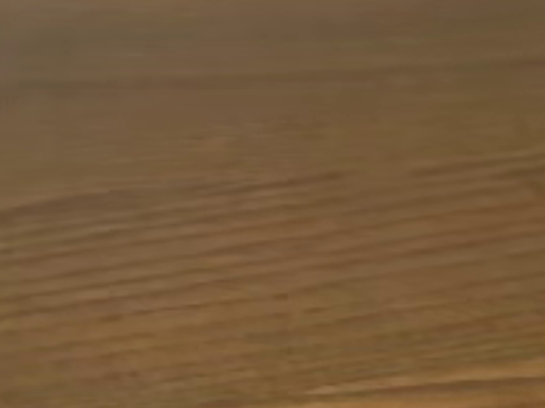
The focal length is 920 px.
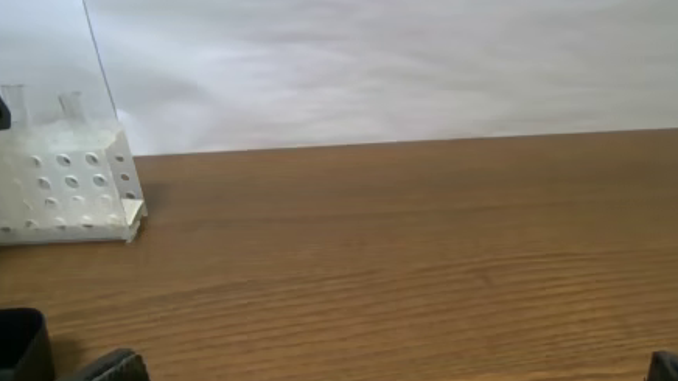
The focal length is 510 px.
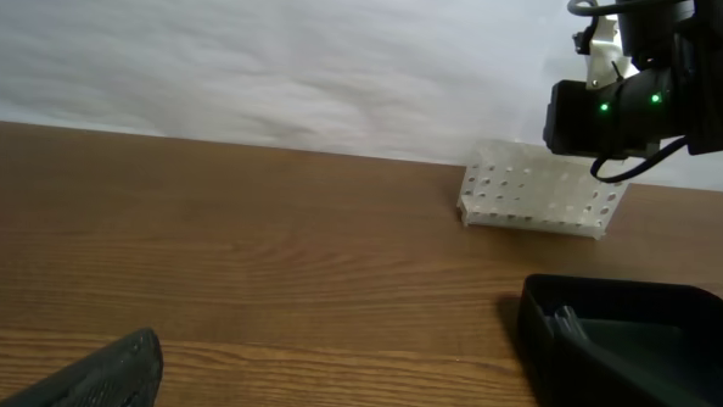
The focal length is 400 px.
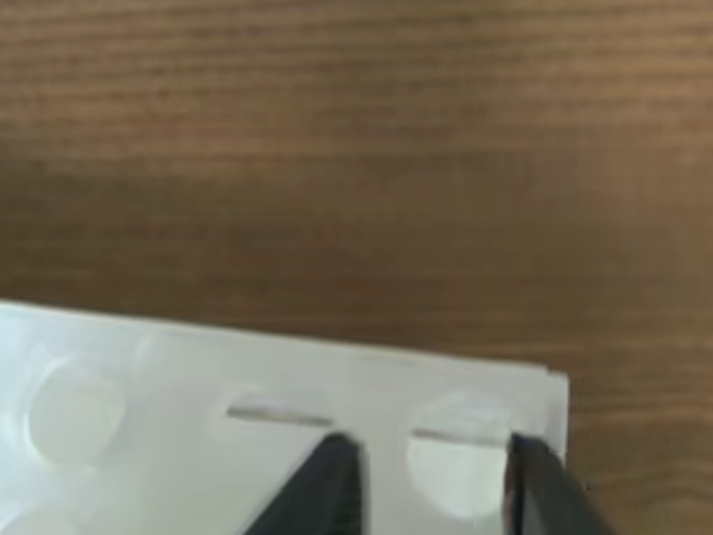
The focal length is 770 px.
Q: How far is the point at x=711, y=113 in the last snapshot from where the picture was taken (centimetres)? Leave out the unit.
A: 23.7
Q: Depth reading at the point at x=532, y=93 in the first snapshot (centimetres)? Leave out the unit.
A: 45.8
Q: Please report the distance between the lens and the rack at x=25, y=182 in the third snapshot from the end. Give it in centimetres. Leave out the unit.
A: 44.2
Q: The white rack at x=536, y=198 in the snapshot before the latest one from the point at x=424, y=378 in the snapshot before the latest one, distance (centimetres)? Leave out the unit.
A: 27.8
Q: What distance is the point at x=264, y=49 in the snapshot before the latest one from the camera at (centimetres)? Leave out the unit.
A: 55.6
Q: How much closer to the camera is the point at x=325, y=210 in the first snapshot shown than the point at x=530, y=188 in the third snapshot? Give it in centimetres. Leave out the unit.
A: 7.4
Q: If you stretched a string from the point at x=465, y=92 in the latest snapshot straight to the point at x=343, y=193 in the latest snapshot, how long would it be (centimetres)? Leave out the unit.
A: 5.3
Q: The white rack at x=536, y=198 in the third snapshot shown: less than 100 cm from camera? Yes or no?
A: yes
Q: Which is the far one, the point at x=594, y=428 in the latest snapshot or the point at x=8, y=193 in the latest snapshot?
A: point at x=8, y=193 in the latest snapshot
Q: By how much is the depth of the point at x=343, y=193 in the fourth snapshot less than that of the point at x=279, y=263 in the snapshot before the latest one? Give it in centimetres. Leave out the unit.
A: 15.4
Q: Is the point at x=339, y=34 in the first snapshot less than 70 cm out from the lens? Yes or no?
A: yes
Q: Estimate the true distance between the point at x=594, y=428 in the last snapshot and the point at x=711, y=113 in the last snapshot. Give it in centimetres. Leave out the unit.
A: 11.1
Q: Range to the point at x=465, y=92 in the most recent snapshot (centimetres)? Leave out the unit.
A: 24.4
